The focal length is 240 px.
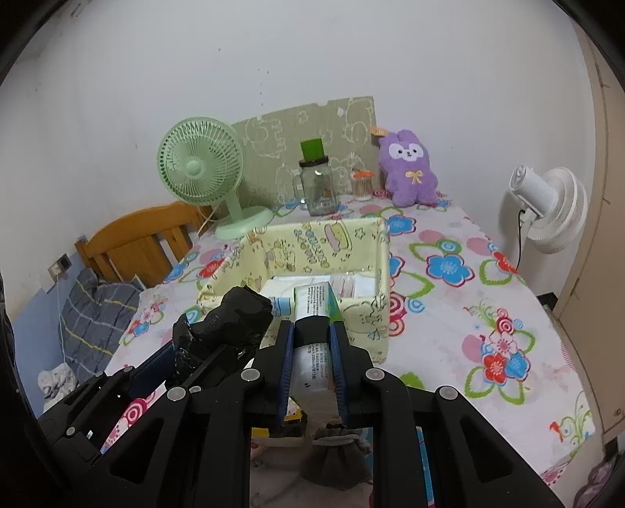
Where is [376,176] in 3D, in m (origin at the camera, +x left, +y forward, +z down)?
(-0.191, 0.648, -0.266)

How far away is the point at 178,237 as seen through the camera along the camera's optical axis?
0.78 m

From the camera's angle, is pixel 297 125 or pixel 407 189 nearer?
pixel 407 189

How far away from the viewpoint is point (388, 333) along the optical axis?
210 millimetres

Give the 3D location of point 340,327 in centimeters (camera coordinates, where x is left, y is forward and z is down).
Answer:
(-1.4, 11.3, 2.9)

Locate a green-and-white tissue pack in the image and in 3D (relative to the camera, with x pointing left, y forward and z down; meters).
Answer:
[315, 309], at (-0.002, 0.130, 0.023)

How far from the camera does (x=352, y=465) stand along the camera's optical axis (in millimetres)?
135

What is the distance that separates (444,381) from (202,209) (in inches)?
30.13

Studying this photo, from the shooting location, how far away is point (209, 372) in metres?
0.11

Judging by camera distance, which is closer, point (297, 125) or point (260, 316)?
point (260, 316)

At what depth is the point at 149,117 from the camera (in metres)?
0.55

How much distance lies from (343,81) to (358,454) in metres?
0.73

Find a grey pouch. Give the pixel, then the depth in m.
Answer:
[336, 457], 0.142 m

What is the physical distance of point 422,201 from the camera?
52.1 cm

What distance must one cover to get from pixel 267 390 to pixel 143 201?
3.118 feet

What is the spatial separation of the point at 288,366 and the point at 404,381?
17.8 cm

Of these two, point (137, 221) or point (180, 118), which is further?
point (137, 221)

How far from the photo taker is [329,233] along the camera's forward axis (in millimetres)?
324

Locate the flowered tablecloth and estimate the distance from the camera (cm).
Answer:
(488,313), 24.5 cm

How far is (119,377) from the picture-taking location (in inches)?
3.90
